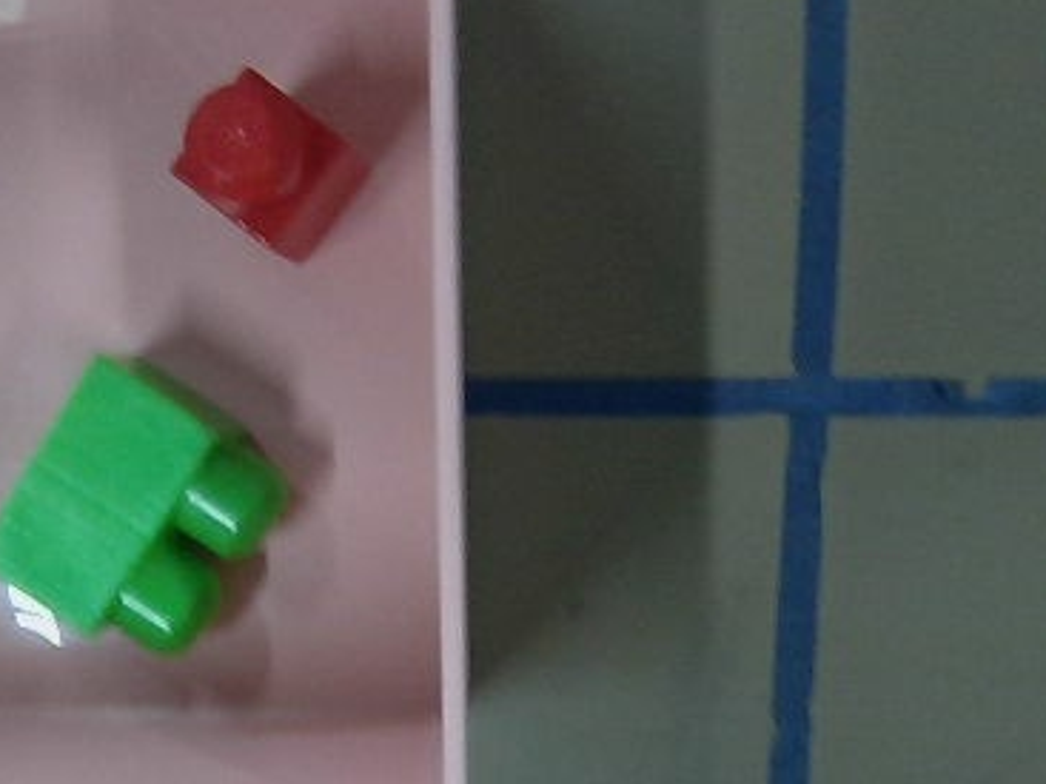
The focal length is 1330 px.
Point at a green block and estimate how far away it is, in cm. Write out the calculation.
Location: (143, 486)
Opposite edges: (69, 622), (206, 405)
Apparent span = √((206 − 69)² + (622 − 405)²) = 257 px
True span ≈ 6.5 cm
Distance = focal length × true span / apparent span = 1330 × 6.5 / 257 = 33.6 cm
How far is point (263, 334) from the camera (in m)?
0.354
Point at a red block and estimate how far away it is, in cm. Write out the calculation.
Location: (263, 163)
Opposite edges: (195, 108), (336, 215)
Apparent span = √((336 − 195)² + (215 − 108)²) = 177 px
True span ≈ 4.5 cm
Distance = focal length × true span / apparent span = 1330 × 4.5 / 177 = 33.8 cm
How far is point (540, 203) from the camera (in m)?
0.339
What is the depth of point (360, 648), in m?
0.357
